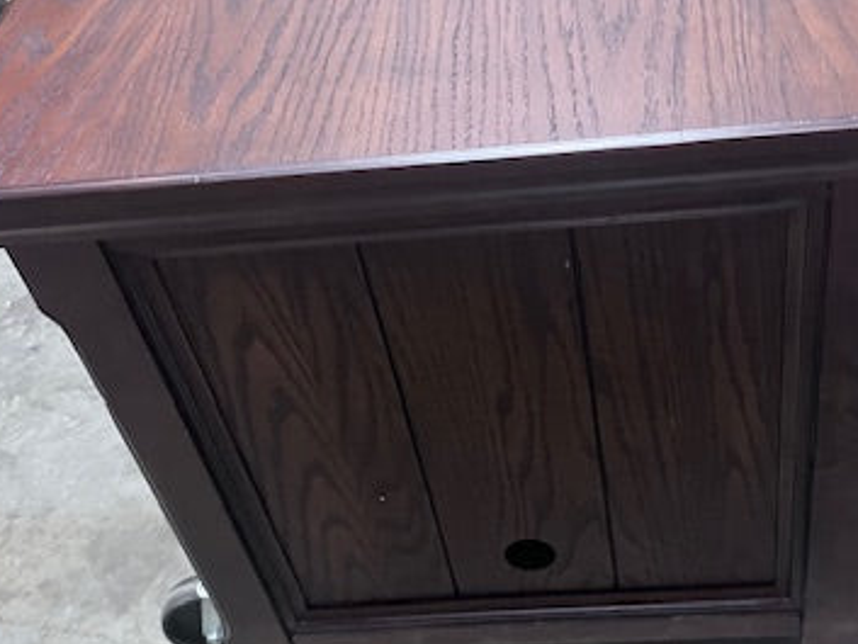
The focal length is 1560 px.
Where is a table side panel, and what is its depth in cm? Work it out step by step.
Pixel: (698, 392)
Opposite edges: (693, 222), (698, 582)
Size in pixels = √((698 - 693)² + (582 - 222)²) = 360 px
True size ≈ 29.3 cm
Distance from the camera = focal length × true size / size in pixels = 1560 × 29.3 / 360 = 127.0 cm
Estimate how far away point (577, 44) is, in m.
1.176
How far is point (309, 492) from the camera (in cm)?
136.5
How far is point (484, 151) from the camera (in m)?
1.088
